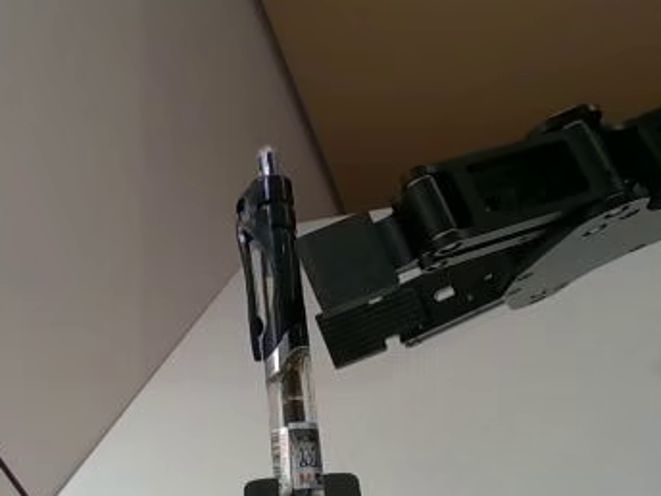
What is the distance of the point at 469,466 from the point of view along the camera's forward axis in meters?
0.443

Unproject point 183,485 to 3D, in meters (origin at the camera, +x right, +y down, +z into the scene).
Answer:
(-0.102, 0.164, 0.518)

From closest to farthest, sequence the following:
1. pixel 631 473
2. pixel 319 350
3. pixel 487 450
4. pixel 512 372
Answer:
1. pixel 631 473
2. pixel 487 450
3. pixel 512 372
4. pixel 319 350

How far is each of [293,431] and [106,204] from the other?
51.1 cm

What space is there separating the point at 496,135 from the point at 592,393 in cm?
43.1

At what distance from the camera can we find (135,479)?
0.540 m

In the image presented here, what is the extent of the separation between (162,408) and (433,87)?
0.453 meters

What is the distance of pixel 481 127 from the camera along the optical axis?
0.840 meters

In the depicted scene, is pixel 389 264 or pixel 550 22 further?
pixel 550 22

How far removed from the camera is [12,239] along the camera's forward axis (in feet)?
1.812

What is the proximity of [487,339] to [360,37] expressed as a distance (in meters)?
0.421

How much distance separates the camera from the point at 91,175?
2.071 ft

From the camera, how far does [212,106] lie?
79.2 cm

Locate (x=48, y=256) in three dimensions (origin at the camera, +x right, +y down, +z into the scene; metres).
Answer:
(-0.221, 0.007, 0.579)

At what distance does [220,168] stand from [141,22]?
0.167m

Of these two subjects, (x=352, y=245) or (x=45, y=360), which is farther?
(x=45, y=360)

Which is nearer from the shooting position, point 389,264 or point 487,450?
point 389,264

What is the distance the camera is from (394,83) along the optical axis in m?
0.850

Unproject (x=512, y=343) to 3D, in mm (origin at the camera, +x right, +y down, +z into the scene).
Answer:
(124, 65, 532)

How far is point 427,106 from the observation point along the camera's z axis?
0.850 metres

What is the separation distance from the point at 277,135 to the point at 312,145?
0.262 feet

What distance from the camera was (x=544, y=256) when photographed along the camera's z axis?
7.36 inches

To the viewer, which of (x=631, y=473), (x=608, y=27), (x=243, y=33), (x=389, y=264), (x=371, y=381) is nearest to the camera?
(x=389, y=264)
